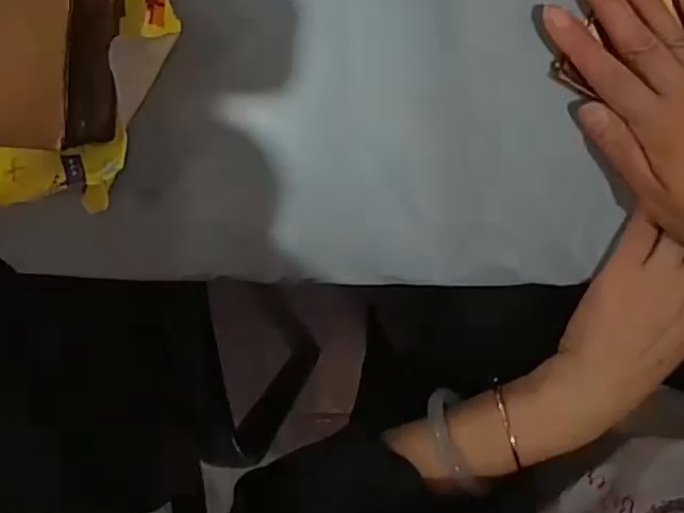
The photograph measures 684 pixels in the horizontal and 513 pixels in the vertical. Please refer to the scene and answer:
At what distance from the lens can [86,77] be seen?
0.292 metres

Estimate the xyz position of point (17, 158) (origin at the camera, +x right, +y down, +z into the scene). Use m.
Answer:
(-0.171, -0.044, 0.306)

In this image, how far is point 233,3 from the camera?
286mm

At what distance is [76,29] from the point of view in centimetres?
28.1

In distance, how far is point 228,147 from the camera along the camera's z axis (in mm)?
304

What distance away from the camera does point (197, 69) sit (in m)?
0.295

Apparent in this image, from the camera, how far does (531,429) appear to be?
32.2 cm

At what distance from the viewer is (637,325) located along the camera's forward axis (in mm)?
303

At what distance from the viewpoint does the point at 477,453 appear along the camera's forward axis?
32.7 cm

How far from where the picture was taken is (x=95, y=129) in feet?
0.994
